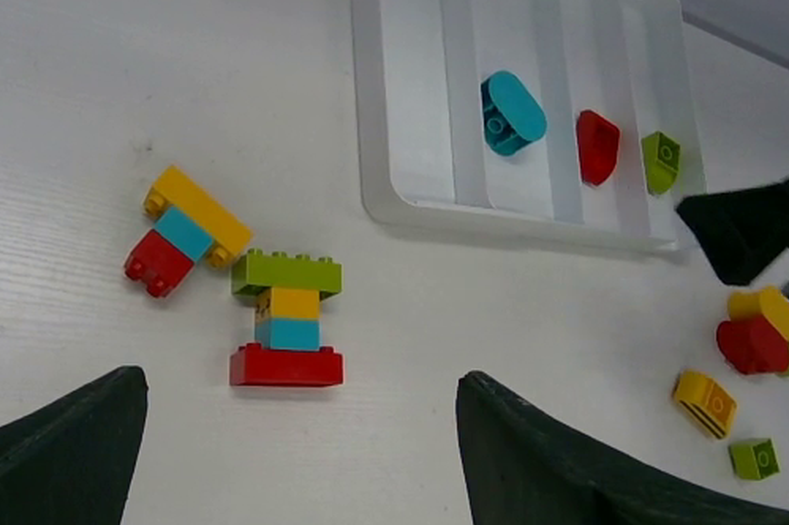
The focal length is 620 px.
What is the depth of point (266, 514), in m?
0.375
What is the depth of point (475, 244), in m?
0.479
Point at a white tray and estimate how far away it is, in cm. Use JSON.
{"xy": [460, 2], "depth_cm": 49.3}
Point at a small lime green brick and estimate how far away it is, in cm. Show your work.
Position in the image: (756, 460)
Endpoints: (734, 464), (775, 454)
Apparent span = √((775 - 734)² + (464 - 454)²) = 42 px
Real span ≈ 3.9 cm
Depth = focal length · real span / apparent span = 620 · 3.9 / 42 = 57.6 cm
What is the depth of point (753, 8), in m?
0.663
